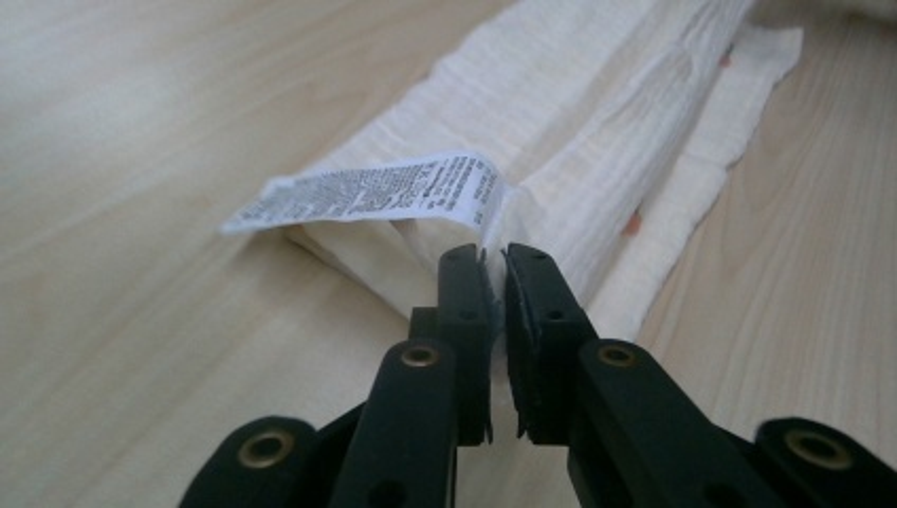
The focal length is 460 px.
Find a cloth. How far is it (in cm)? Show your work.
Position in the image: (568, 92)
Edge pixels: (432, 73), (692, 225)
Size in pixels = √((692 - 432)² + (225 - 73)²) = 301 px
True size ≈ 13.2 cm
Distance = focal length · true size / size in pixels = 460 · 13.2 / 301 = 20.2 cm
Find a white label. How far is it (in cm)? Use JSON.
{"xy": [447, 185], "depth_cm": 11.3}
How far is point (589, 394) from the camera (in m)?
0.065
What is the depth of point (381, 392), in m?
0.061
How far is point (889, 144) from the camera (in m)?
0.236
